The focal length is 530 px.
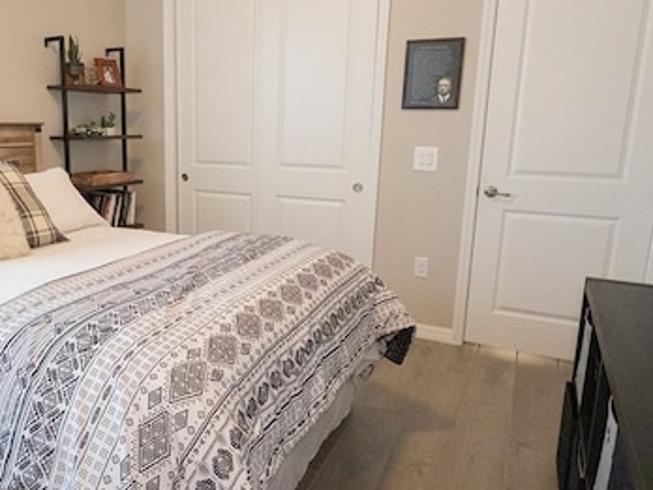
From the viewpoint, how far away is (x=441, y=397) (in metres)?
2.58

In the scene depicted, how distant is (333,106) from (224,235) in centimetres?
128

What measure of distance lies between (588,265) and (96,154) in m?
2.93

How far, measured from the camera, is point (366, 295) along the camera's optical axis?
2034mm

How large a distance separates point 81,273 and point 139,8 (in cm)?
248

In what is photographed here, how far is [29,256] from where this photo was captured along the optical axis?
6.07 feet

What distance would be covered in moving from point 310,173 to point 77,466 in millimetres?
2477

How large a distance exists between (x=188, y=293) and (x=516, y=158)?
2.04 m

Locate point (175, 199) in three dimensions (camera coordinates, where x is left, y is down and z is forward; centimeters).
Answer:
(107, -32, 358)

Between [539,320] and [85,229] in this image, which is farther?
[539,320]

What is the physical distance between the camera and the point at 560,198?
114 inches

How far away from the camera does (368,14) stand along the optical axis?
2982 millimetres

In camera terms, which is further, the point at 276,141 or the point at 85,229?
the point at 276,141

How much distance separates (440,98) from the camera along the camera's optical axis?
9.66 feet

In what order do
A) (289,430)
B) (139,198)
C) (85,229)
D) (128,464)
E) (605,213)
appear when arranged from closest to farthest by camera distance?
1. (128,464)
2. (289,430)
3. (85,229)
4. (605,213)
5. (139,198)

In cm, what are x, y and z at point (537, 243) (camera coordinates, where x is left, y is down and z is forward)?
(-104, -1, 298)

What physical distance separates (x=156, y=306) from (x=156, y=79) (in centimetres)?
255

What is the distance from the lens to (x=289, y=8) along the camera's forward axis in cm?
310

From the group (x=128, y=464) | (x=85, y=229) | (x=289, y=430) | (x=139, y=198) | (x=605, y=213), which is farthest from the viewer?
(x=139, y=198)

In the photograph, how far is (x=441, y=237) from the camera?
3107mm

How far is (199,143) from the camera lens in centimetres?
345

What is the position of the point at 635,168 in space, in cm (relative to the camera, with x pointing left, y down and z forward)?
(-139, -36, 278)
